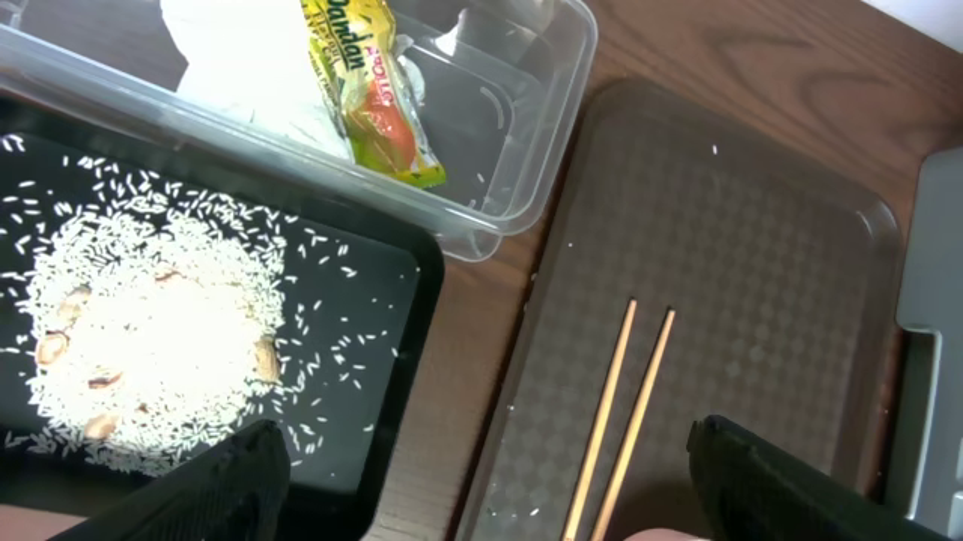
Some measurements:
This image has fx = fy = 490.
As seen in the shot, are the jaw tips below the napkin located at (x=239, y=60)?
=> Yes.
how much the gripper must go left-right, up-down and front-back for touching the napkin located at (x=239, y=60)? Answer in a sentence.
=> In the tool frame, the napkin located at (x=239, y=60) is offset from the fingertips by 14 cm to the left, 6 cm up and 22 cm forward.
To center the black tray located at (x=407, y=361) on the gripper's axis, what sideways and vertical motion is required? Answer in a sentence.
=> In the gripper's frame, pointing the fingers straight at the black tray located at (x=407, y=361) calls for a shift of 5 cm to the left and 12 cm down.
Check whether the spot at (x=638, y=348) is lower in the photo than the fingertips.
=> No.
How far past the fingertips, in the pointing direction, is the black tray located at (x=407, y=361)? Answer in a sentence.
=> The approach depth from the fingertips to the black tray located at (x=407, y=361) is about 18 cm.
